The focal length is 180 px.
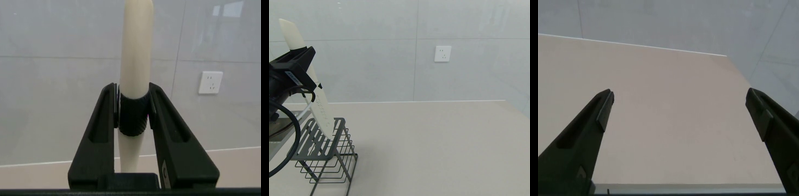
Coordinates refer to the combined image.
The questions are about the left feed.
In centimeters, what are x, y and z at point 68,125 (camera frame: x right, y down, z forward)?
(-22.5, 10.2, 63.6)

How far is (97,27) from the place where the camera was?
546 millimetres

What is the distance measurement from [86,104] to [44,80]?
6.21 inches

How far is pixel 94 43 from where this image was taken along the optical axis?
56.1 cm

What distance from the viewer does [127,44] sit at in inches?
3.76

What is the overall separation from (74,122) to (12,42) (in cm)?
31.7

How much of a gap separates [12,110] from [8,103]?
2.9 cm

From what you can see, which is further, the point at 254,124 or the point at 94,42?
the point at 254,124

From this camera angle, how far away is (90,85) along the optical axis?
0.606 meters

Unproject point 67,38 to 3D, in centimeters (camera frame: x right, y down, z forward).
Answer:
(-19.2, -18.1, 53.6)

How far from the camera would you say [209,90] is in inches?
28.76

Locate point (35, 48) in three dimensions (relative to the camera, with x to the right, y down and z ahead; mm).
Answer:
(-285, -149, 524)

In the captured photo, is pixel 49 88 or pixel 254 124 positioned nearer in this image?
pixel 49 88

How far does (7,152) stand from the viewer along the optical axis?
0.612 m

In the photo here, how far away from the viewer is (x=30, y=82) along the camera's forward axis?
553mm

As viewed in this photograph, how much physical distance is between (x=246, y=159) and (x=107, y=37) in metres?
0.780

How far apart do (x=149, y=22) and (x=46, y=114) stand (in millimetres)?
598

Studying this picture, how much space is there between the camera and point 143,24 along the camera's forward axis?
0.299 feet

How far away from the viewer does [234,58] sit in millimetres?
707

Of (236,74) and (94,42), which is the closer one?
(94,42)

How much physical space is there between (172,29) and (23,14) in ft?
1.474
